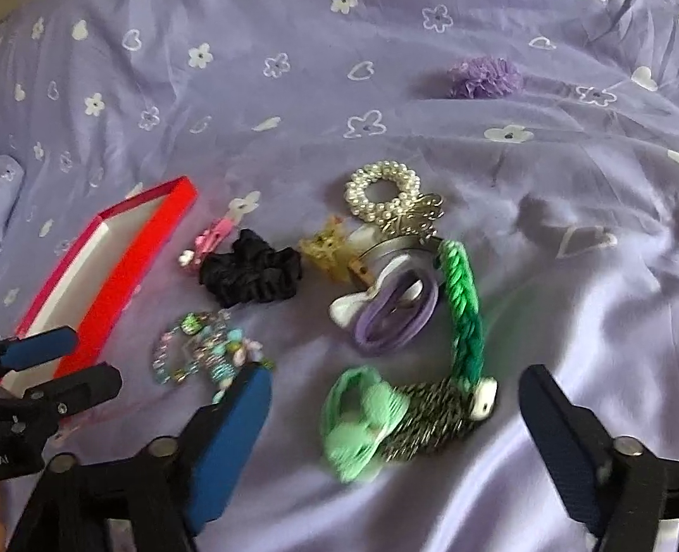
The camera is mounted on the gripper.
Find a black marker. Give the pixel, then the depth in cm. I can't see the black marker here.
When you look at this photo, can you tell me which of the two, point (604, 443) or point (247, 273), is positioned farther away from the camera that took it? Point (247, 273) is the farther one.
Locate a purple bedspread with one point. (511, 19)
